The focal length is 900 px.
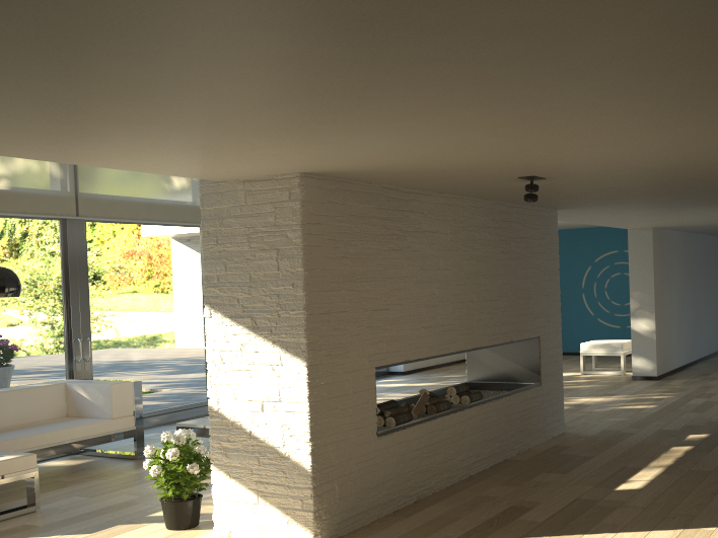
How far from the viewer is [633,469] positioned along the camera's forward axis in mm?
6132

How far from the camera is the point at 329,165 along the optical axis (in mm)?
4449

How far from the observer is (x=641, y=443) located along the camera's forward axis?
7.08m

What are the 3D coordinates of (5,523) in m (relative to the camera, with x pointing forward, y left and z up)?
(5.53, 2.14, -1.54)

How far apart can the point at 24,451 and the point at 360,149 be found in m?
3.98

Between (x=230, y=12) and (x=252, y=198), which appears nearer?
(x=230, y=12)

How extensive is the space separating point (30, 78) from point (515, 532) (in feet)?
11.2

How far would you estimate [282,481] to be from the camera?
474cm

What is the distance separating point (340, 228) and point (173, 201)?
498 cm

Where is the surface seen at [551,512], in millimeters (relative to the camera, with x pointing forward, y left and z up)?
(5119, -1115, -1413)

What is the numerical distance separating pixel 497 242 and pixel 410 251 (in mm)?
1308

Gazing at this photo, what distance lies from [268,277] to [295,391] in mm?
621

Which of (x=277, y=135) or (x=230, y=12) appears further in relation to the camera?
(x=277, y=135)

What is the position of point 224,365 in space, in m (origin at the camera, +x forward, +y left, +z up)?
(4.96, 0.73, -0.53)

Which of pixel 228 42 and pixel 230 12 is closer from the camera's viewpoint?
pixel 230 12

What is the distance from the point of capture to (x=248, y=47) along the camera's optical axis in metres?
2.24

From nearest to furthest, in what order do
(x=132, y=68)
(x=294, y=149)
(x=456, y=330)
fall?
1. (x=132, y=68)
2. (x=294, y=149)
3. (x=456, y=330)

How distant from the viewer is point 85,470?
23.2ft

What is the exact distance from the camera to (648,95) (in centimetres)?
295

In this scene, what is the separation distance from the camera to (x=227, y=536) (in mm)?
4950

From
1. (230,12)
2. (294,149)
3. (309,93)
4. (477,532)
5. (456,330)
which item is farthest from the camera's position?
(456,330)

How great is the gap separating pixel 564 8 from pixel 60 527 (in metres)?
4.55

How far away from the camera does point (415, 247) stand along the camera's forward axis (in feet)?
18.5
